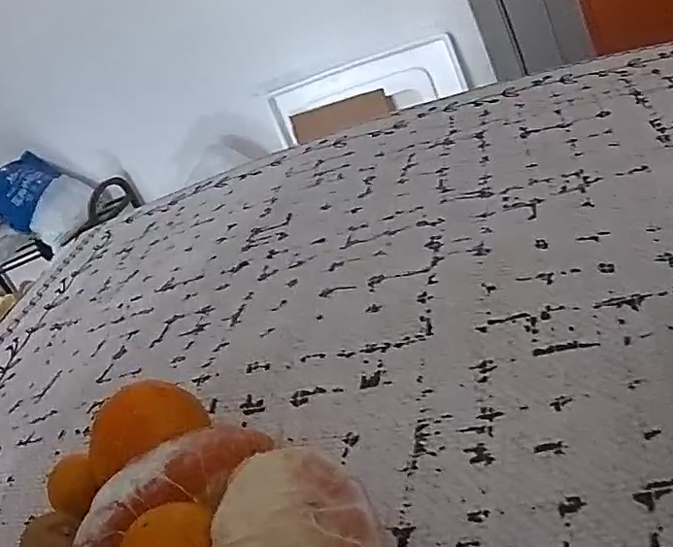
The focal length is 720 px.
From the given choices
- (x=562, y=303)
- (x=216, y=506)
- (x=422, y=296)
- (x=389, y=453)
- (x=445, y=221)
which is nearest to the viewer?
(x=216, y=506)

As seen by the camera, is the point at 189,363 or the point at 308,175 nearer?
the point at 189,363

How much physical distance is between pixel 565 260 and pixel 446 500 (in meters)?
0.110

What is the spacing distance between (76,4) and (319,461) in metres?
1.828

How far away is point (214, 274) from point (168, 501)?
7.79 inches

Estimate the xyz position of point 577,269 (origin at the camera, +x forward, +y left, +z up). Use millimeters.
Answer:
(247, -85, 4)

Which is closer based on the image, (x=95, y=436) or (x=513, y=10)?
(x=95, y=436)

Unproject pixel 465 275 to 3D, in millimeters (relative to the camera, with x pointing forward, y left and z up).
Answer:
(267, -48, 0)

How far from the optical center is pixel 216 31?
1.699m

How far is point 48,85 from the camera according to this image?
1.834 meters

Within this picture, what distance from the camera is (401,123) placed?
18.60 inches

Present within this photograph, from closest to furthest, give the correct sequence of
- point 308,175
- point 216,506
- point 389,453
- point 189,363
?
point 216,506, point 389,453, point 189,363, point 308,175

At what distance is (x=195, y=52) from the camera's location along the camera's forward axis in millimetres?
1731

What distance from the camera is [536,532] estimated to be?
16.2 centimetres

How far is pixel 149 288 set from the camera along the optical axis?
39.5 centimetres

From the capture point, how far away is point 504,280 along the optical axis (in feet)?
0.840

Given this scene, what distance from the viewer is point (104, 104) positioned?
1845mm

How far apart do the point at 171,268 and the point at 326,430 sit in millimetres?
211

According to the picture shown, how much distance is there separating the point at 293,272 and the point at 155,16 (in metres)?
1.568

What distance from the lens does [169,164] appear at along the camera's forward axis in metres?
1.907

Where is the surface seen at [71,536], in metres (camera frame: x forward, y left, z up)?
(0.203, 0.082, -0.080)

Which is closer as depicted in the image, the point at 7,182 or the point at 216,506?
the point at 216,506

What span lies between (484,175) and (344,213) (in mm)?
73
